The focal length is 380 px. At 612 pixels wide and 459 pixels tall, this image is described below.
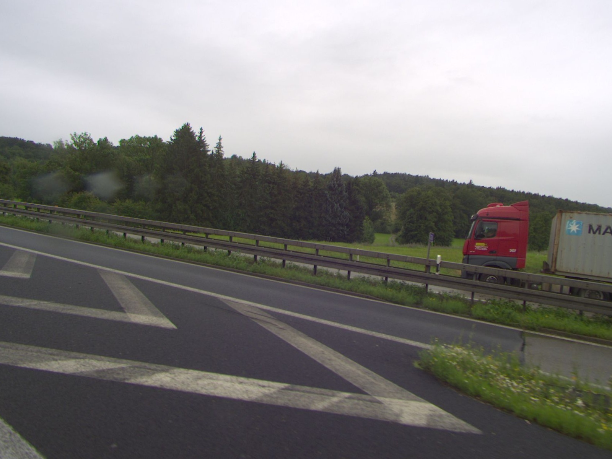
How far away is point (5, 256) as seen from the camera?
10.1 metres

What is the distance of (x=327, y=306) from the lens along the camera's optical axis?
8597mm

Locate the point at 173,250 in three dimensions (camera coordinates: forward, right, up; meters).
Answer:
(16.16, -5.52, -0.85)

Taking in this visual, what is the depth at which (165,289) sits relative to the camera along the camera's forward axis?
27.0 ft

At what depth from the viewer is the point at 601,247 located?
1409 cm

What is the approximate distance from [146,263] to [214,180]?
63.6 meters

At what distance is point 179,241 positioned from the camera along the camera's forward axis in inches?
643

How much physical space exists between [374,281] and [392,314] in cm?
480

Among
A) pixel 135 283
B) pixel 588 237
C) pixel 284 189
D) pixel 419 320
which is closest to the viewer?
pixel 419 320

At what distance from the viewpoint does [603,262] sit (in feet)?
46.0

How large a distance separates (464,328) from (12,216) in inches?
1043

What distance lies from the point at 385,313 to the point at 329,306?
127 cm

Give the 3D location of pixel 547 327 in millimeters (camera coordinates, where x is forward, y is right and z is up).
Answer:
(8681, 5820, -2256)

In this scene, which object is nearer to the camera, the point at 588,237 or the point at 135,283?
the point at 135,283

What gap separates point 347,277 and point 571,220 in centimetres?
980

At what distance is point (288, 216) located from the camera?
79.9 meters

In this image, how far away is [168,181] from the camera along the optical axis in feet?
235

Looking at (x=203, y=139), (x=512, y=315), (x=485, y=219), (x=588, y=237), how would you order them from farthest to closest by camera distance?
1. (x=203, y=139)
2. (x=485, y=219)
3. (x=588, y=237)
4. (x=512, y=315)

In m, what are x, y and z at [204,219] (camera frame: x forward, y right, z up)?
(71.92, -18.87, 1.72)

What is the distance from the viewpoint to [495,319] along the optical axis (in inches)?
362

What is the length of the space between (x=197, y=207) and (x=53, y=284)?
215 feet

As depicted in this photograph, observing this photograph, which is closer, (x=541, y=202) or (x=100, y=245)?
(x=541, y=202)

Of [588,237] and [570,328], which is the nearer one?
[570,328]
